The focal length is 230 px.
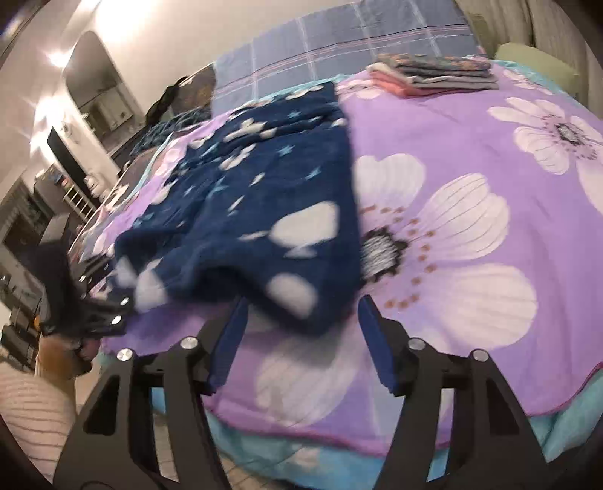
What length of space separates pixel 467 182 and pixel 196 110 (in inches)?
58.61

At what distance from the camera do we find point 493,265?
123mm

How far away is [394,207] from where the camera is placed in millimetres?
195

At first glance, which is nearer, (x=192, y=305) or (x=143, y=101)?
(x=192, y=305)

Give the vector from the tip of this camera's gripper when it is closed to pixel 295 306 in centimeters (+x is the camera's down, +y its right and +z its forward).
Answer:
(0.6, -0.5, 1.6)

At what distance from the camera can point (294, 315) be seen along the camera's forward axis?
0.15m

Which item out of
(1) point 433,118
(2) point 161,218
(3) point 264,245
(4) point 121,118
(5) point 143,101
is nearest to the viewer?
(3) point 264,245

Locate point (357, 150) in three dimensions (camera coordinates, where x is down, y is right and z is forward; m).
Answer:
(-0.111, 0.069, 0.265)

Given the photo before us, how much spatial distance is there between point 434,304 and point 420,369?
0.288 feet

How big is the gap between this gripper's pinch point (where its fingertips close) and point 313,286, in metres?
0.02

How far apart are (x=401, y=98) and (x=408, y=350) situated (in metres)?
0.42

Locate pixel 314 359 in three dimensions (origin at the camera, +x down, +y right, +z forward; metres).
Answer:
(0.081, 0.008, 0.142)

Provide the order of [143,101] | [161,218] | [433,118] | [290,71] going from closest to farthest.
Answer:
[433,118], [161,218], [290,71], [143,101]

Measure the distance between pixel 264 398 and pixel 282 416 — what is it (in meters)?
0.02

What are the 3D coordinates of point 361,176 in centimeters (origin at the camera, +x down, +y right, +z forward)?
(-6.8, 6.4, 23.3)

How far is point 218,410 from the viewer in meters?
0.13

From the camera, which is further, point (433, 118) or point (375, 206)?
point (433, 118)

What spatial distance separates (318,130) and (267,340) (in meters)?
0.29

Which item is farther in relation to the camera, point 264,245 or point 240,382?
point 264,245

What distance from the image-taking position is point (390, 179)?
0.705ft

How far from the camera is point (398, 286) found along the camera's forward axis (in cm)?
15.4

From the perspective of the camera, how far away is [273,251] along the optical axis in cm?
17.7

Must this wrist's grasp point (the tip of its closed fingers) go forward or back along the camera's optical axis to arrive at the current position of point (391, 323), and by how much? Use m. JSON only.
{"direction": "back", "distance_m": 0.040}

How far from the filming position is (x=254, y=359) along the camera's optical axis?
15.1 cm

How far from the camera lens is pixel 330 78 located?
0.87 metres

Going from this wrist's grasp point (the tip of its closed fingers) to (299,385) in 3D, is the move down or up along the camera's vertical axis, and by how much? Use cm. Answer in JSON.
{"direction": "down", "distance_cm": 6.0}

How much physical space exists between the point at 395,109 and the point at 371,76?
270mm
